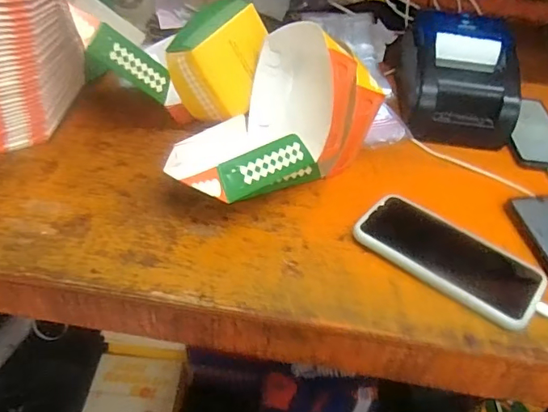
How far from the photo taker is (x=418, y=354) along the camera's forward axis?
0.413 m

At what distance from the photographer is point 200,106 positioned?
0.572 metres

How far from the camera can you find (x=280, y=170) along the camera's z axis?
47.0cm

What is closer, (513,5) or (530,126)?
(530,126)

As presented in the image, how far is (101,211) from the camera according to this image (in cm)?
48.9

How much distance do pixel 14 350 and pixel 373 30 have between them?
1.021 m

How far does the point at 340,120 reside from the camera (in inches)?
19.80

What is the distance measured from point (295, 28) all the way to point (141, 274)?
1.035ft

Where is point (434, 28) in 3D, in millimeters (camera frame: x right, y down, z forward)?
(204, -223, 649)

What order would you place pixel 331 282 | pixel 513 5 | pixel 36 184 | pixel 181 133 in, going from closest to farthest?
pixel 331 282
pixel 36 184
pixel 181 133
pixel 513 5

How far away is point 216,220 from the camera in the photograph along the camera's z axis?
488 millimetres

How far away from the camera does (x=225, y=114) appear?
56.7 centimetres

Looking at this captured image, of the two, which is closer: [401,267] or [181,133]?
[401,267]

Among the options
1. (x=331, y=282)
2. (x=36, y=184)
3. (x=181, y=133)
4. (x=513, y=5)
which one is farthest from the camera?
(x=513, y=5)

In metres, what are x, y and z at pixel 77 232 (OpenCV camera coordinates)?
(-0.185, 0.026, 0.462)

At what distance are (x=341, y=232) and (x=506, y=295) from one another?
0.529ft

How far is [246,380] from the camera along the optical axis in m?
1.034

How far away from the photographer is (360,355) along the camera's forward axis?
42.2 cm

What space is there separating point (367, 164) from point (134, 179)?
267mm

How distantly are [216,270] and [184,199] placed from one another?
0.108 m

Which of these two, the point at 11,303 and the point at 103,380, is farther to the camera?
the point at 103,380

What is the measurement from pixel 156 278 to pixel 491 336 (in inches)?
11.38

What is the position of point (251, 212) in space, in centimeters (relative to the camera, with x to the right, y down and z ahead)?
(-2.3, 0.8, 50.3)
